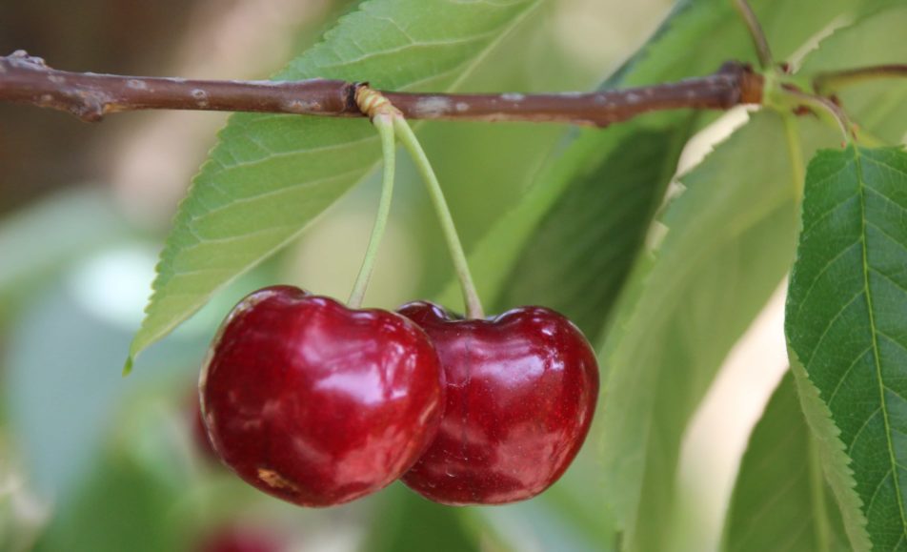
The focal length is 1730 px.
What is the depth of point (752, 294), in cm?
25.9
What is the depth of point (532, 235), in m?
0.25
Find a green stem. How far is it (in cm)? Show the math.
Location: (441, 215)
Edge pixels: (401, 116), (481, 316)
Span in pixels = √((481 - 401)² + (316 - 116)²) = 215 px
Physical span ≈ 2.4 cm
Distance = focal length × physical span / span in pixels = 1730 × 2.4 / 215 = 19.3 cm
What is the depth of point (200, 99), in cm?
18.3
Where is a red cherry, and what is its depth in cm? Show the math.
Location: (319, 397)
Edge pixels: (201, 378), (439, 416)
Span in pixels = √((439 - 201)² + (416 - 378)²) = 241 px
Physical span ≈ 2.5 cm
Distance = focal length × physical span / span in pixels = 1730 × 2.5 / 241 = 17.9 cm
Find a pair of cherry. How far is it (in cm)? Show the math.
Location: (396, 400)
Edge pixels: (199, 389), (594, 406)
Span in pixels = √((594 - 199)² + (406 - 389)²) = 395 px
Physical span ≈ 4.1 cm
Distance = focal length × physical span / span in pixels = 1730 × 4.1 / 395 = 18.0 cm
